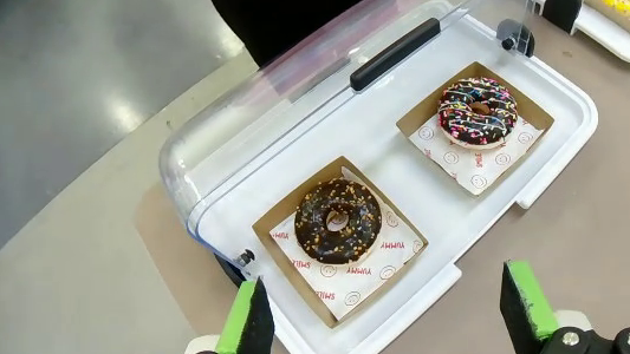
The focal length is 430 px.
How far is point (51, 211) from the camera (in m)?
1.53
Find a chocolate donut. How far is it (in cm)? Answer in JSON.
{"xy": [341, 196], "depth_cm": 44.3}
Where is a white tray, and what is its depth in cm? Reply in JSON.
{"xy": [354, 126], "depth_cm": 52.8}
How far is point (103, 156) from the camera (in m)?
1.65
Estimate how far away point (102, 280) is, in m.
1.36
